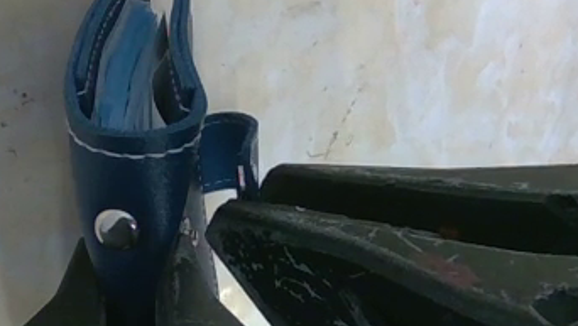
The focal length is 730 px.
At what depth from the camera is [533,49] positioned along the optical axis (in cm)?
30.6

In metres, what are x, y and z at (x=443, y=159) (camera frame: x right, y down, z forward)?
(0.053, -0.001, 0.279)

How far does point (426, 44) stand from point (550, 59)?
87 millimetres

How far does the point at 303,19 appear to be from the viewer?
0.678 feet

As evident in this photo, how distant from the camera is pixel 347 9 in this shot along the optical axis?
0.719ft

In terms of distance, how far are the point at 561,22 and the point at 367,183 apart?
0.200 meters

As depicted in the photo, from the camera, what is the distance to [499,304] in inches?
4.27

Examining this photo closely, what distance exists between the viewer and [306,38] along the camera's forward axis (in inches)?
8.24

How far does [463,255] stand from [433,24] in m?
0.147

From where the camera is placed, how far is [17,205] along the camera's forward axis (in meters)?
0.154

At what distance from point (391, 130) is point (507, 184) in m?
0.115

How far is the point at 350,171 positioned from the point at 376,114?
0.090 meters

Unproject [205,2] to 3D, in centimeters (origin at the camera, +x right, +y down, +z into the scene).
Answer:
(-2.1, -4.0, 18.0)

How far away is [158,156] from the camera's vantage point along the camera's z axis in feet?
0.328

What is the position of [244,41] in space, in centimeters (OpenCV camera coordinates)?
(-1.2, -3.2, 19.2)

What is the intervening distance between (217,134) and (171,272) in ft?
0.195

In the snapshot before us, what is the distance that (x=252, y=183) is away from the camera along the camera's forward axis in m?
0.172

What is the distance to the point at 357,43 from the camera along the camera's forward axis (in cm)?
22.7
